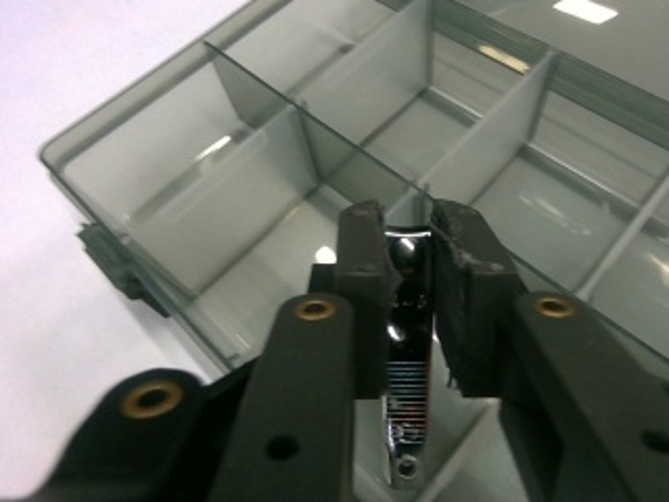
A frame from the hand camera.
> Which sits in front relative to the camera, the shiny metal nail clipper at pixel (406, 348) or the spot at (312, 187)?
the shiny metal nail clipper at pixel (406, 348)
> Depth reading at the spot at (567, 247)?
14.6 cm
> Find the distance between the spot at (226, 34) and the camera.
16.2 cm
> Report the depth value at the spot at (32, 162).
20.6 cm
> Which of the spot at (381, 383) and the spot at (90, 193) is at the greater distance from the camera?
the spot at (90, 193)
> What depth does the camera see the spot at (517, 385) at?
7.1 cm
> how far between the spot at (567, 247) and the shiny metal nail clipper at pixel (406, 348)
8.4 cm
